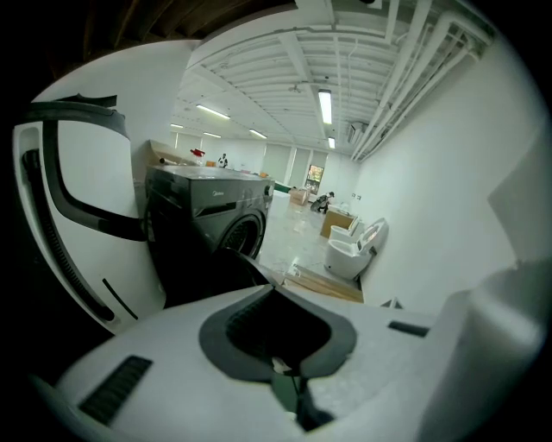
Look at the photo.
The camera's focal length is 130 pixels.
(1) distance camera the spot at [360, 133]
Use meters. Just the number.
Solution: 2.401
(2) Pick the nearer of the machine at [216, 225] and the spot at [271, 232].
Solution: machine at [216, 225]
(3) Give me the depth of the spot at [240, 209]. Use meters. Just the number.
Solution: 0.570
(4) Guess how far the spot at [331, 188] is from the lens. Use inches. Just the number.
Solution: 198.6
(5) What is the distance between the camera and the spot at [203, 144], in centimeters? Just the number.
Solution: 539.2
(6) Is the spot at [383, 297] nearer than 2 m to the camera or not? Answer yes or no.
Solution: Yes.
